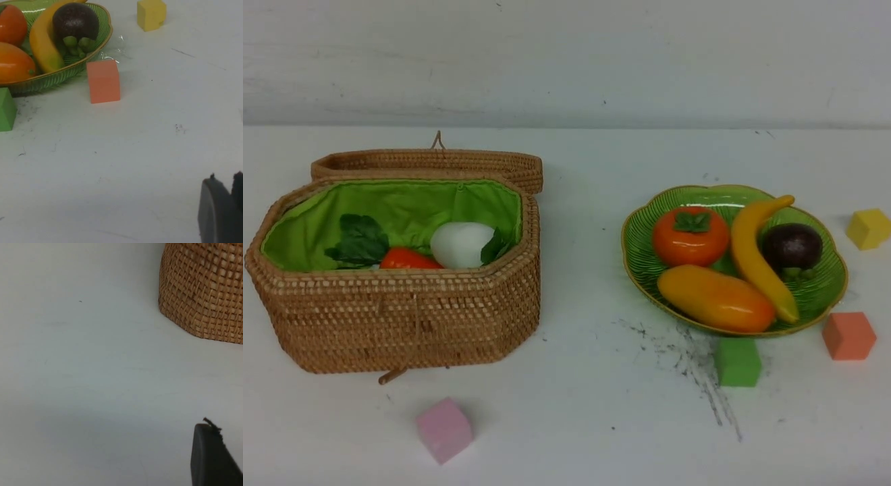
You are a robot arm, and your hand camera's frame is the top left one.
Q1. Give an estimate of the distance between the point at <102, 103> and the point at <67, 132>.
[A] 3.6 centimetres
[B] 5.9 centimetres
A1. [B] 5.9 centimetres

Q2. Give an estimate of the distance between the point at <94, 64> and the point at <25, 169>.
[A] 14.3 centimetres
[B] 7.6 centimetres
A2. [A] 14.3 centimetres

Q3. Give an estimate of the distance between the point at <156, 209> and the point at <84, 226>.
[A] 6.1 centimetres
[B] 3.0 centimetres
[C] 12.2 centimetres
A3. [A] 6.1 centimetres

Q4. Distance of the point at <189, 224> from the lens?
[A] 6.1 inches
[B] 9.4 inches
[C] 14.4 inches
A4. [B] 9.4 inches

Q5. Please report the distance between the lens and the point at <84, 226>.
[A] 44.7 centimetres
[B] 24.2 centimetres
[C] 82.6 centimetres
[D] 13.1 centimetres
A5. [B] 24.2 centimetres

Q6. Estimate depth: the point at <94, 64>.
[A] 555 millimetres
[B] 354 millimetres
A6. [B] 354 millimetres

